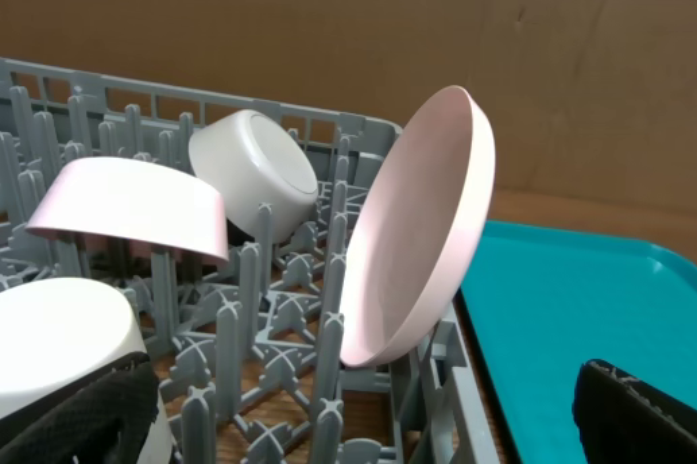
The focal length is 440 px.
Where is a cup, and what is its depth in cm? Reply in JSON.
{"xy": [30, 343], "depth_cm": 14.9}
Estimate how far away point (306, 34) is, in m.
0.53
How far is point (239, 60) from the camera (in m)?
0.54
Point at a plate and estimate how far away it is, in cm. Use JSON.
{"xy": [421, 221], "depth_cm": 29.2}
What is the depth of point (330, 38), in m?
0.53
